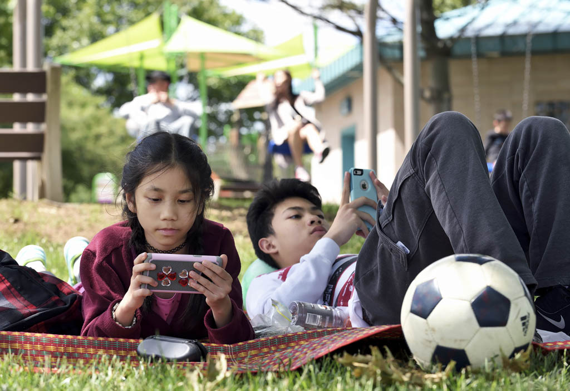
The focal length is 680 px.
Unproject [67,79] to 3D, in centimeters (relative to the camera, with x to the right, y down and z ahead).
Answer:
(-989, -524, 3080)

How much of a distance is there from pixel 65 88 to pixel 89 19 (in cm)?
612

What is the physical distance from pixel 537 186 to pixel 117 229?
172 cm

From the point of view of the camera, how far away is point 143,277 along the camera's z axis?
2.46m

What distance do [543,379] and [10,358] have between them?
68.7 inches

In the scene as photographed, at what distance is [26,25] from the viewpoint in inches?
382

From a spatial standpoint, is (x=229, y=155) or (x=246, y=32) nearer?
(x=229, y=155)

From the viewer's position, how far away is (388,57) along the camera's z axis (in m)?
15.6

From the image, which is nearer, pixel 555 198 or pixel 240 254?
pixel 555 198

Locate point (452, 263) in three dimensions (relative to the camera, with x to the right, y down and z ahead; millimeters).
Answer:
(521, 211, 2113)

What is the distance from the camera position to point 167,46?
50.5 ft

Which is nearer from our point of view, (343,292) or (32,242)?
(343,292)

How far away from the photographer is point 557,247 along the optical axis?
2533 mm

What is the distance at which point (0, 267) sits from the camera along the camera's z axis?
295cm

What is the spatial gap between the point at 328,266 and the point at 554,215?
114cm

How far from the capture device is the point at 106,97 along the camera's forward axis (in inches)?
1419

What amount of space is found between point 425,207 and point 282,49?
1544 cm

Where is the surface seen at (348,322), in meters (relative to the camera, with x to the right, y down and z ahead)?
(0.30, 0.60, 3.18)

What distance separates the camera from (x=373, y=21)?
8.90 m

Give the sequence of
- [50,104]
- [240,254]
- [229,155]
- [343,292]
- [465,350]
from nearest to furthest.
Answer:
[465,350], [343,292], [240,254], [50,104], [229,155]

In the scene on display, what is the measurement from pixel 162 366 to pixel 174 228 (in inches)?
26.5

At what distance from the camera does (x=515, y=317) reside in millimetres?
2004

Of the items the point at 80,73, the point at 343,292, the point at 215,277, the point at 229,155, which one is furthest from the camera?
the point at 80,73
